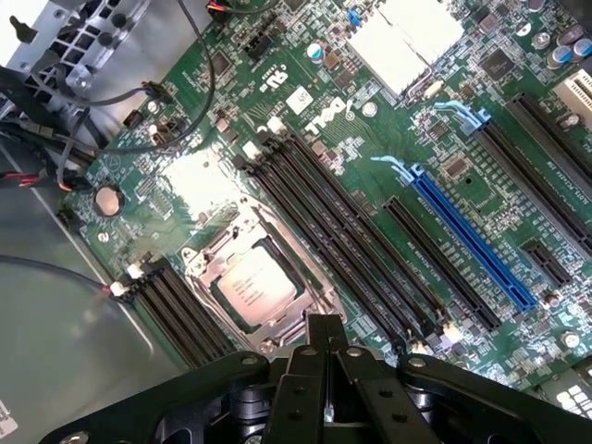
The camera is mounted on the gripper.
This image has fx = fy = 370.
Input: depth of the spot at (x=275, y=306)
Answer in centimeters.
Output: 22.8 cm.
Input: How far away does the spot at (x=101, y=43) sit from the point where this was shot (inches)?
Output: The depth is 10.1 in.
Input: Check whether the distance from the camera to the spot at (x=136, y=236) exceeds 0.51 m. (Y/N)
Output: N.
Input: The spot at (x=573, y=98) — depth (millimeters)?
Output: Roughly 174 mm from the viewpoint.
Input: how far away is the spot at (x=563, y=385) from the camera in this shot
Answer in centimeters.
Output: Looks like 18.9 cm.
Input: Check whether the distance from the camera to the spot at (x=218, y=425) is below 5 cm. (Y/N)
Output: N.
